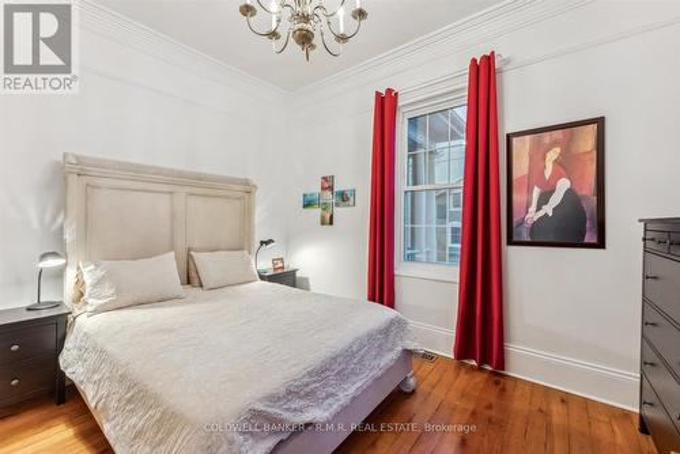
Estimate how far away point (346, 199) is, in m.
3.45
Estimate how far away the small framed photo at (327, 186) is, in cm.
360.0
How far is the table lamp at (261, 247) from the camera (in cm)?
346.0
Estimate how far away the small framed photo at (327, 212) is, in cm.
360.2
